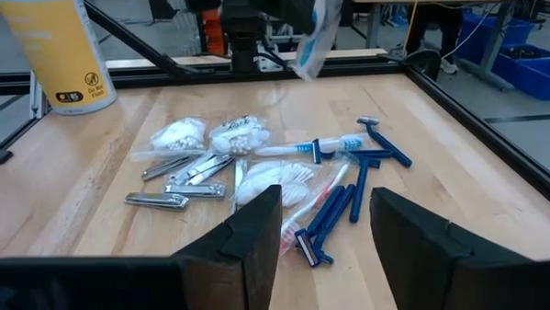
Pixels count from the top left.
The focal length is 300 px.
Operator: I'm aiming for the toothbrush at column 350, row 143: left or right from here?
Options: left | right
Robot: right
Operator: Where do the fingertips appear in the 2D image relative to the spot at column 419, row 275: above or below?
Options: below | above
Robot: above
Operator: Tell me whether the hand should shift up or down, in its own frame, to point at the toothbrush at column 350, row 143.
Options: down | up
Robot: down
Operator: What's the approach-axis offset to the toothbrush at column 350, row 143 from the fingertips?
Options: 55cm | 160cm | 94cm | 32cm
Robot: 32cm
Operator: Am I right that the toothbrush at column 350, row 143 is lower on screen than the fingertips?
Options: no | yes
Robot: no
